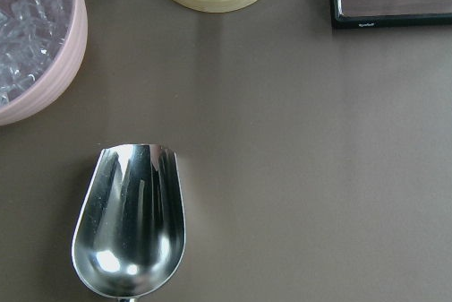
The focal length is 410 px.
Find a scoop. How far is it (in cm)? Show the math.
Pixel: (129, 228)
Edges: (71, 254), (162, 285)
Span in the image = sqrt((162 - 71)**2 + (285 - 254)**2) = 96 px
Physical span ~ 8.3 cm
Depth = focal length * physical span / span in the image = 410 * 8.3 / 96 = 35.4 cm
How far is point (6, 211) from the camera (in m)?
0.399
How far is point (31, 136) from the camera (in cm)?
40.8
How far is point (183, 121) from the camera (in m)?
0.417
